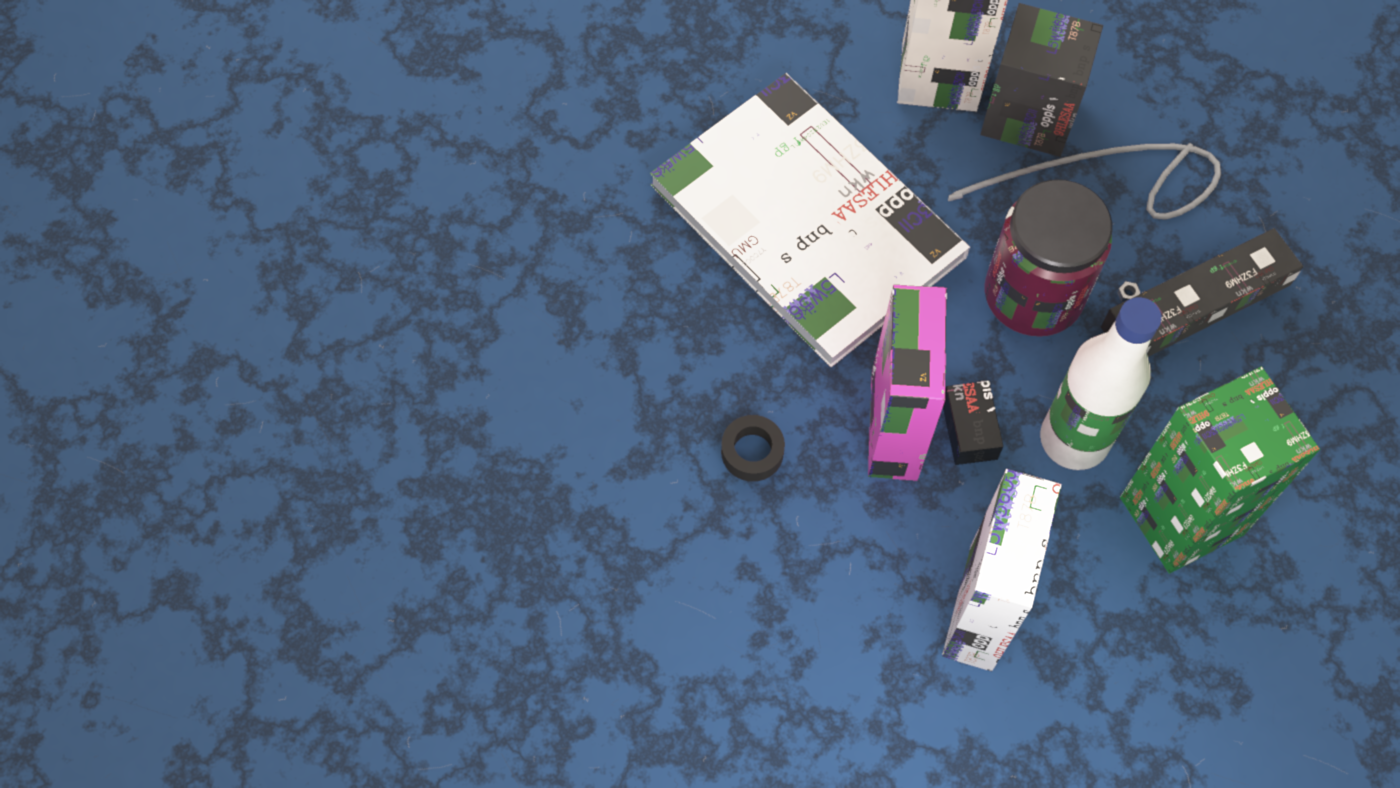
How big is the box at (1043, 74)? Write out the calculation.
Physical size ~ 12.7 cm
Endpoints: (1023, 146), (1061, 14)
Size in the image = sqrt((1061 - 1023)**2 + (146 - 14)**2) = 137 px
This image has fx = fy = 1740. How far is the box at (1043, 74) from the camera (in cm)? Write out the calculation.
Depth = focal length * physical size / size in the image = 1740 * 12.7 / 137 = 161.3 cm
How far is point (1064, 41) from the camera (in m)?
1.509
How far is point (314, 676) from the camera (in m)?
1.391
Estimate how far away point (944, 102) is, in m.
1.606
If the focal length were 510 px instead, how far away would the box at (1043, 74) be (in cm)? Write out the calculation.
Depth = focal length * physical size / size in the image = 510 * 12.7 / 137 = 47.3 cm
